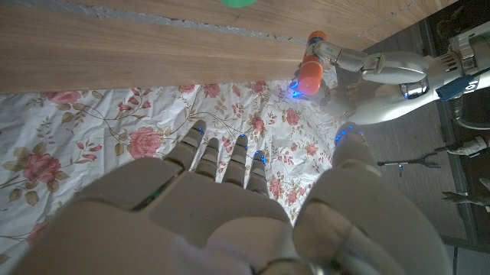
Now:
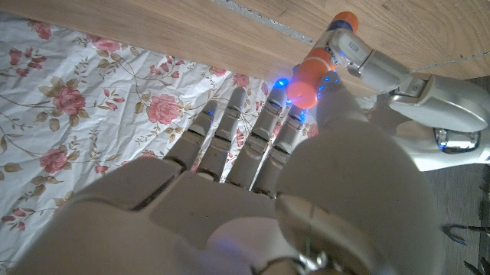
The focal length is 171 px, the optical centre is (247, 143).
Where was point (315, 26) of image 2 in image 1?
[269, 21]
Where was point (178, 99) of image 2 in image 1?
[156, 128]
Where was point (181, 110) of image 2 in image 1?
[163, 137]
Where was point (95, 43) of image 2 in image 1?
[52, 100]
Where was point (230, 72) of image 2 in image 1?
[199, 86]
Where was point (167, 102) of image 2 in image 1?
[146, 134]
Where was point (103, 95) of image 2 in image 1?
[78, 149]
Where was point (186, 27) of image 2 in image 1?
[147, 55]
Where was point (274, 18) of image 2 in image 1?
[230, 24]
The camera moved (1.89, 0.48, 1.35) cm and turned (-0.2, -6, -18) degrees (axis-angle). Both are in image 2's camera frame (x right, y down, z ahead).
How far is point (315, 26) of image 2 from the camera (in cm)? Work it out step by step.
Same point in image 1: (269, 21)
Lens distortion: small, but non-square pixels can throw off triangulation
Estimated depth ≈ 33.5 cm
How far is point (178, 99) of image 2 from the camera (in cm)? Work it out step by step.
Same point in image 1: (156, 128)
Lens distortion: small
Without the rotation = (156, 128) rotated by (0.2, 6, 18) degrees = (186, 105)
Parallax in x = 186 - 178 = 8 px, too small to triangulate
Estimated depth ≈ 49.9 cm
